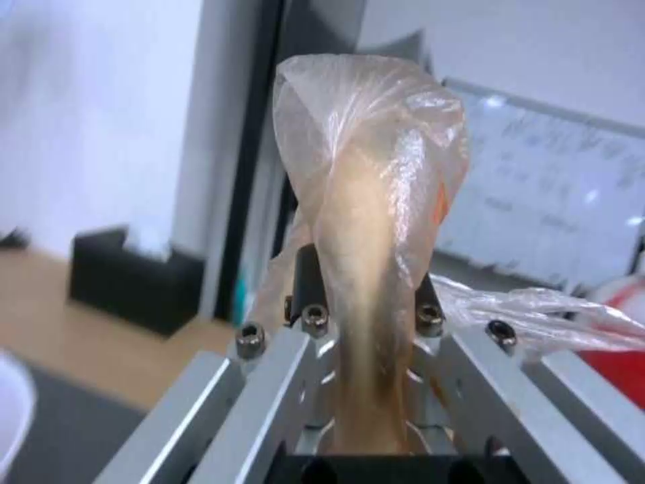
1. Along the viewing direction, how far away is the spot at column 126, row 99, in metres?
roughly 0.706 metres
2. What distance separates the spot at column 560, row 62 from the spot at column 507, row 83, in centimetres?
roughly 33.2 centimetres
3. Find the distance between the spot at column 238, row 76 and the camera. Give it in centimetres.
roughly 88.8 centimetres
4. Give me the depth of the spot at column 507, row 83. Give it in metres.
roughly 2.271 metres
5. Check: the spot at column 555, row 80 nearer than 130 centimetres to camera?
no
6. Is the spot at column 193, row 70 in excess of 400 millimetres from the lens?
yes
